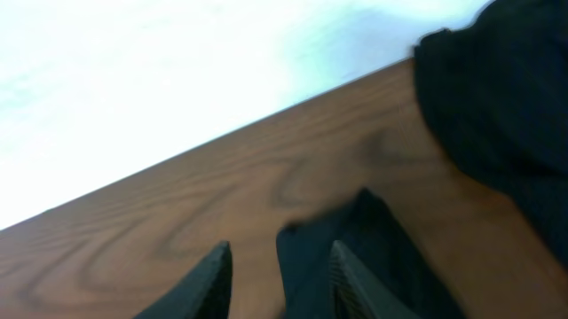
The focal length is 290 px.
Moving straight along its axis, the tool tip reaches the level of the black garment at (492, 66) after 153 millimetres.
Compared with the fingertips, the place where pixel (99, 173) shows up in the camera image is higher.
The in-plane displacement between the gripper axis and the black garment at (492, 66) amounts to 157 millimetres right and 45 millimetres up.
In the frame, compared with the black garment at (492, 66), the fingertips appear lower.
